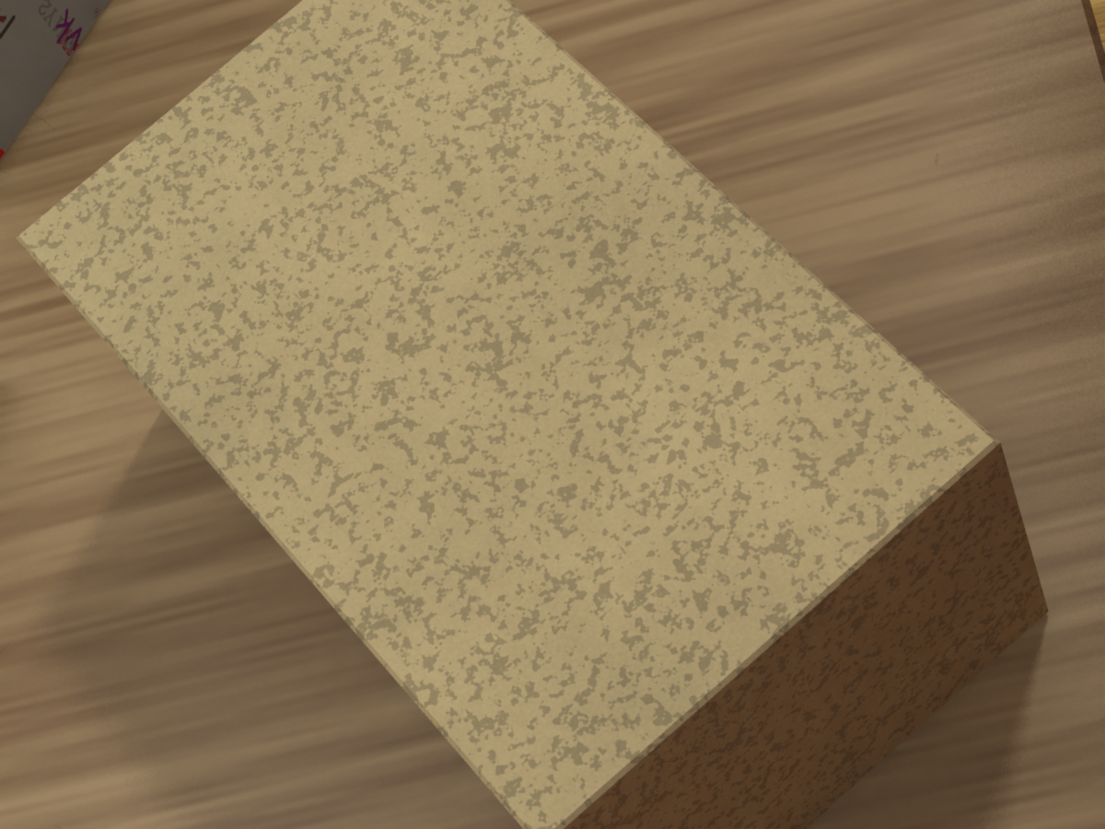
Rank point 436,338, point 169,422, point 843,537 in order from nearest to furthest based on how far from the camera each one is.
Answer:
1. point 843,537
2. point 436,338
3. point 169,422

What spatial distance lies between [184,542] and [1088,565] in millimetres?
199

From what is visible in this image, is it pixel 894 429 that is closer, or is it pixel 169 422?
pixel 894 429

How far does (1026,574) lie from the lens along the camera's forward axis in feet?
1.686

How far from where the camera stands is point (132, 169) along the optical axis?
0.549 metres

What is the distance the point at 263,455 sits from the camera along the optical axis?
508mm

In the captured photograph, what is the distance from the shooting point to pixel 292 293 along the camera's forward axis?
1.717 feet

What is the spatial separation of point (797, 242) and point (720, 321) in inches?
3.94

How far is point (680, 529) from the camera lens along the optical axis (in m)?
0.477

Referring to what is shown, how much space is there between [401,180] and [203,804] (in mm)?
141

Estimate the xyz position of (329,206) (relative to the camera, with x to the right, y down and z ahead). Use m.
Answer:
(-0.044, -0.041, 0.531)

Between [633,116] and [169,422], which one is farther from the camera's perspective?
[169,422]

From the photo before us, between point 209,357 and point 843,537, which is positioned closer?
point 843,537

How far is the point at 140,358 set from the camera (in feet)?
1.726

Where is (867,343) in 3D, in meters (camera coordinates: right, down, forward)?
(0.057, -0.013, 0.484)

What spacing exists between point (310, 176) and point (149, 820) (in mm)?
143

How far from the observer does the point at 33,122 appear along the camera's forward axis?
0.665 metres

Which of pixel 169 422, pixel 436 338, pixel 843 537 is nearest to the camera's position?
pixel 843 537

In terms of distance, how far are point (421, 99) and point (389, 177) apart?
1.8cm

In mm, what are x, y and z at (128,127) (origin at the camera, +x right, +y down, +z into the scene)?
(-104, -70, 656)

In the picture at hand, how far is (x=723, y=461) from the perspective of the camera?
481mm

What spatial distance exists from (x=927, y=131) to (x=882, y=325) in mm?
49

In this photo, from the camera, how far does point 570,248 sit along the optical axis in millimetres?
511
